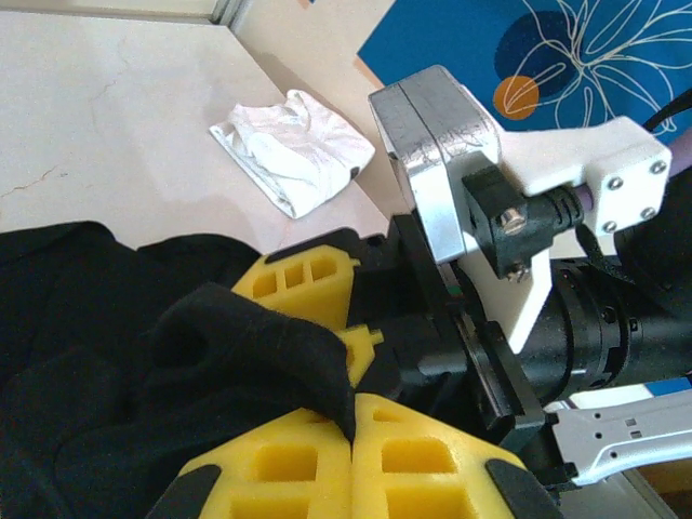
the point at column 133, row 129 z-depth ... 497 millimeters
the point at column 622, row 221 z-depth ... 112 millimeters
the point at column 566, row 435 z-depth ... 400 millimeters
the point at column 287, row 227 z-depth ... 562 millimeters
